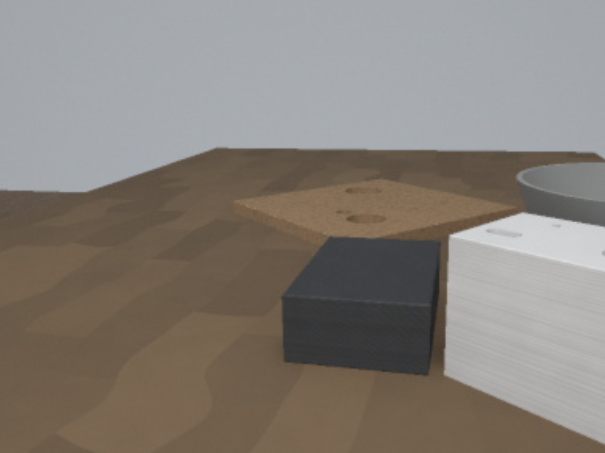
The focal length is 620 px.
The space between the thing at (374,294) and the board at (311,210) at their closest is 2.7 inches.
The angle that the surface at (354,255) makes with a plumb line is 90 degrees.
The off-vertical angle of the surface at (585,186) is 22 degrees.
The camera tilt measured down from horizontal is 14 degrees.
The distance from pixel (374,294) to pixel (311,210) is 11.5 inches.
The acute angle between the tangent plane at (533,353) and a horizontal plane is 90 degrees.
